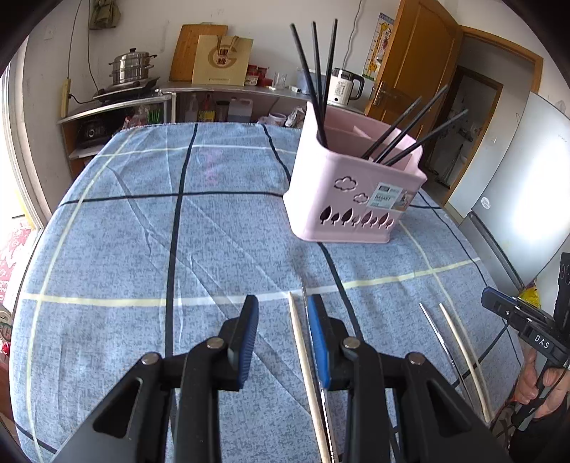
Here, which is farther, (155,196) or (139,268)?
(155,196)

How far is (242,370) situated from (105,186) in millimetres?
331

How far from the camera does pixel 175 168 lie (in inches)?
11.70

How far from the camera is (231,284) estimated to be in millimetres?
191

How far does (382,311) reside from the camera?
20.5 cm

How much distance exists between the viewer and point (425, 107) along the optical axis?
15.9 centimetres

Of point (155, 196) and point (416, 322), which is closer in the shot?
point (416, 322)

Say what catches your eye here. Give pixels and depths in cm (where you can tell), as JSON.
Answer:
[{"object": "pale wooden chopstick", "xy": [303, 353], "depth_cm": 15.9}, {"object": "pink utensil basket", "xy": [353, 192], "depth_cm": 21.7}, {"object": "tablecloth", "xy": [143, 232], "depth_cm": 20.7}, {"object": "paper bag", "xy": [223, 59]}, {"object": "steamer pot", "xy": [134, 68]}]

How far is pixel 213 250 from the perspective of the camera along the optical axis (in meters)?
0.21

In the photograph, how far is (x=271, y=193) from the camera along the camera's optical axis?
301mm

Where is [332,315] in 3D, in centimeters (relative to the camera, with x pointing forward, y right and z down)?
(19.2, 4.7, 6.5)

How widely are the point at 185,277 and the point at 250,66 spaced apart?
150.8 cm

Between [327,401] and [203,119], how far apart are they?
1520mm

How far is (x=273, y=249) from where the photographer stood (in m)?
0.23

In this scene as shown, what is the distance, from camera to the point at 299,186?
250 mm

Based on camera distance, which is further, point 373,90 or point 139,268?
point 373,90

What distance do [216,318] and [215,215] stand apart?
0.13 meters

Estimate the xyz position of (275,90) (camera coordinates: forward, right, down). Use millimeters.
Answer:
(1045, -39, -893)
